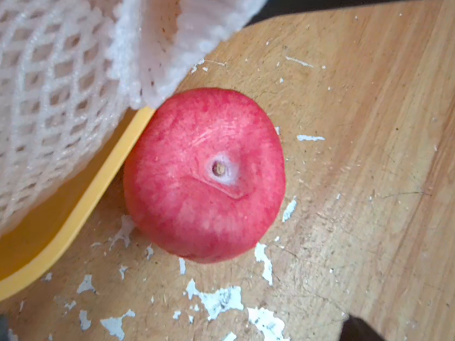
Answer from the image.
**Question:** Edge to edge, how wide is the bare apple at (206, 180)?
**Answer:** Approximately 6.2 cm.

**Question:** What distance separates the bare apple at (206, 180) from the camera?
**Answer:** Approximately 14.5 cm.

